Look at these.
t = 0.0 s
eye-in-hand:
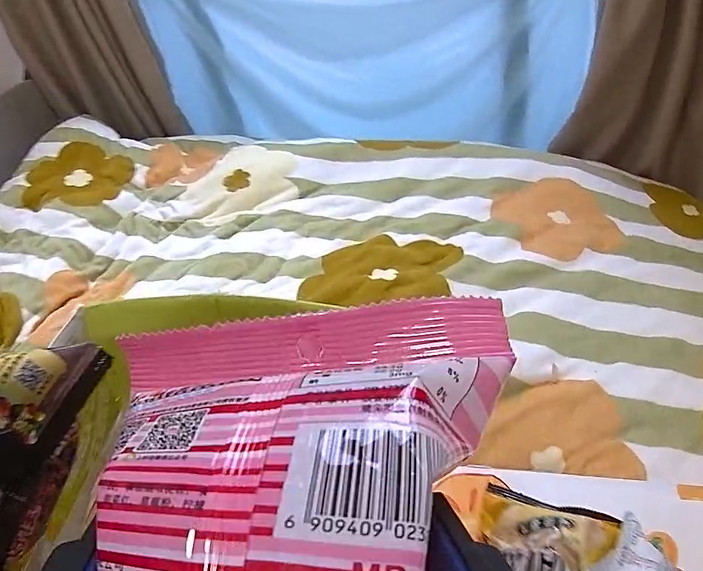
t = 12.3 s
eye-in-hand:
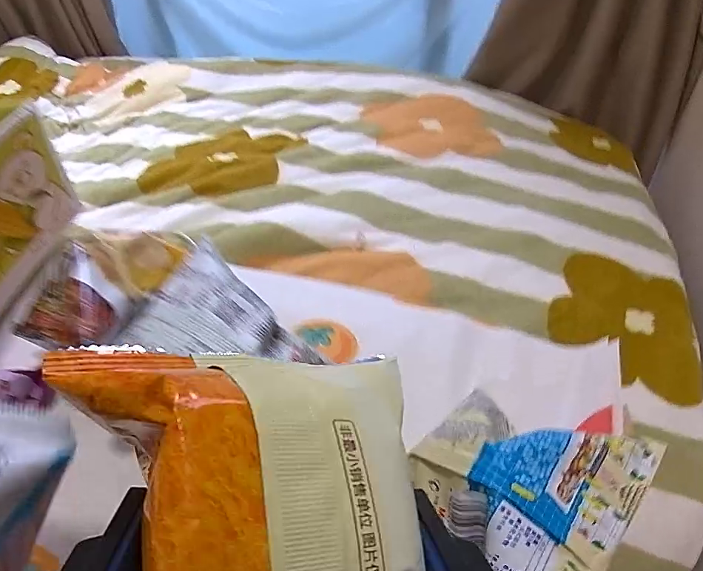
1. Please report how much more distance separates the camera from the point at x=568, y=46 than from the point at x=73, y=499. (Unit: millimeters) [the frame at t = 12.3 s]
748 millimeters
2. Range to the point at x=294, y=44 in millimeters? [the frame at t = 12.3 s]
1282 millimeters
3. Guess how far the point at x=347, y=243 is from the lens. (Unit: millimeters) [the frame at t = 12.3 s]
608 millimeters
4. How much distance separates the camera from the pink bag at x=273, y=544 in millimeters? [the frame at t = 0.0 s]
68 millimeters
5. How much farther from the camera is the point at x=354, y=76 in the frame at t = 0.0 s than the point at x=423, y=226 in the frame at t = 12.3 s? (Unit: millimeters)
600 millimeters
